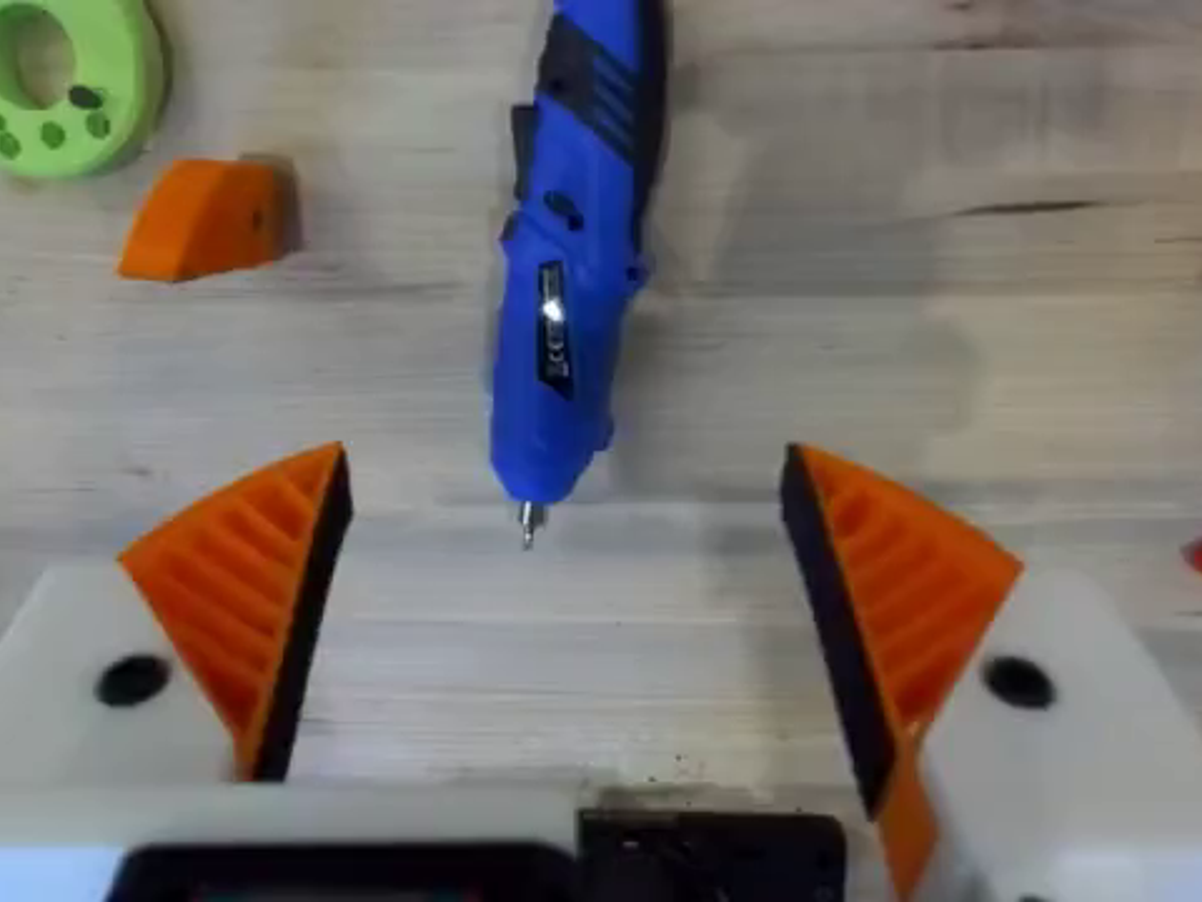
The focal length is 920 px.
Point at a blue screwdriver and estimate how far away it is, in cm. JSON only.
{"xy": [567, 279], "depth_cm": 33.2}
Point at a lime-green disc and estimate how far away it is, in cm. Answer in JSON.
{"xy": [43, 83], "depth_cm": 36.5}
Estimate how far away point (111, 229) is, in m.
0.381
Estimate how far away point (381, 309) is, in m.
0.383
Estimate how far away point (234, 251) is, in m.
0.332
